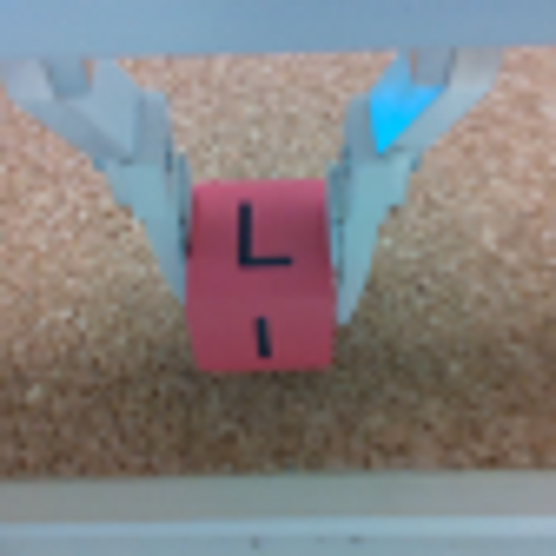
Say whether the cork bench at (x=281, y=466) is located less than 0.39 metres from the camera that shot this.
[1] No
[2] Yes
2
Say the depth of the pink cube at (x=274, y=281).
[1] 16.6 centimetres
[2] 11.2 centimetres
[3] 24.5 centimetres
1
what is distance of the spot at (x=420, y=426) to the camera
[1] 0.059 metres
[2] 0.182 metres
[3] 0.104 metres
2
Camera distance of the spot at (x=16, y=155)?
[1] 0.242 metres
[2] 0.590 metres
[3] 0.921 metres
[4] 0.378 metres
1
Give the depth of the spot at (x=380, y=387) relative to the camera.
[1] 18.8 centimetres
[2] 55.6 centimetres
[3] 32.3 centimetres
1
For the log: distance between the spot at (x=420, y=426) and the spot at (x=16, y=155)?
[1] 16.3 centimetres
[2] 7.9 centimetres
1
